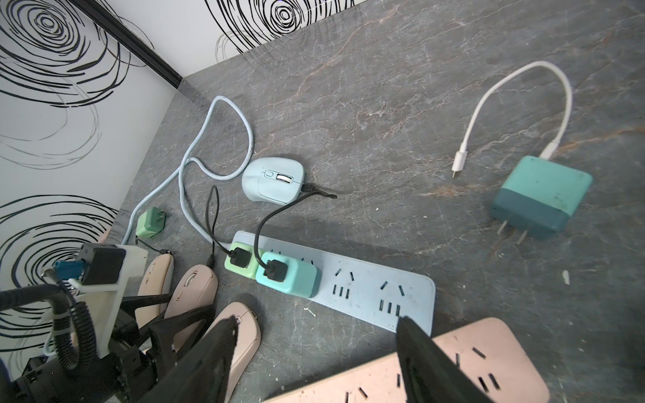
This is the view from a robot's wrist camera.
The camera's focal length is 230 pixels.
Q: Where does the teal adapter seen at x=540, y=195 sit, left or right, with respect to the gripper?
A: right
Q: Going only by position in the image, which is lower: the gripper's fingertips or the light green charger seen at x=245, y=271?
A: the gripper's fingertips
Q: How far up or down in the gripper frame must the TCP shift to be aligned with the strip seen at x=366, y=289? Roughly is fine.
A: down 6 centimeters
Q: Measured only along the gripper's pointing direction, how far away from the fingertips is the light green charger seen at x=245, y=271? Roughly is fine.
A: 9 centimeters
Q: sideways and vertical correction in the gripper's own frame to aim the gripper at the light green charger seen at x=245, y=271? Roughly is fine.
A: left 6 centimeters, down 5 centimeters
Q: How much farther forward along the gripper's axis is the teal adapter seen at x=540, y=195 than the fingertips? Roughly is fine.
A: 8 centimeters
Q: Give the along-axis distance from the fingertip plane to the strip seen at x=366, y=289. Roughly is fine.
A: 8 centimeters
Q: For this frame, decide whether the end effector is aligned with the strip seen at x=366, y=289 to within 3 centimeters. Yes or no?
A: no
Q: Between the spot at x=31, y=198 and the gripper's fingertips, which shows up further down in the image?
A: the gripper's fingertips
